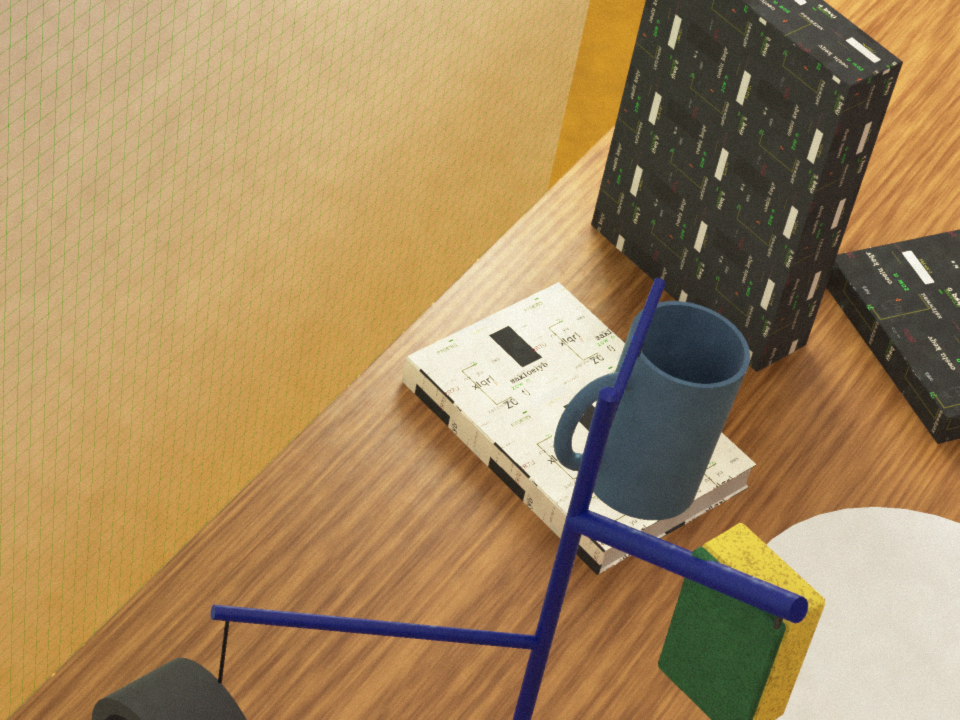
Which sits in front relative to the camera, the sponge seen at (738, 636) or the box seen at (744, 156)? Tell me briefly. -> The sponge is closer to the camera.
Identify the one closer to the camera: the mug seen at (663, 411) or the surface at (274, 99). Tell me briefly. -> That would be the mug seen at (663, 411).
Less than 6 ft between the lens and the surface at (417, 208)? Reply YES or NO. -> NO
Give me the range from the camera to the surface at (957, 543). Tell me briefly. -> The surface at (957, 543) sits about 5.7 ft away.
